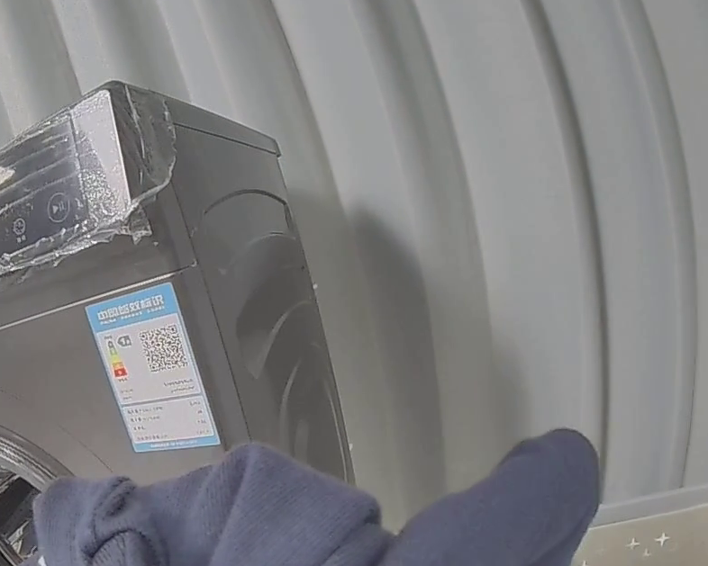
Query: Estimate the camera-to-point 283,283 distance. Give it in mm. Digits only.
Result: 489
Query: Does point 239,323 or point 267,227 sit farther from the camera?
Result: point 267,227
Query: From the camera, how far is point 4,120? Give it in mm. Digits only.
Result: 799
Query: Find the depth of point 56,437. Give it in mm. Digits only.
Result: 296
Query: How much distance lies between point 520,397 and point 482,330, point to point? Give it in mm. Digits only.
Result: 145
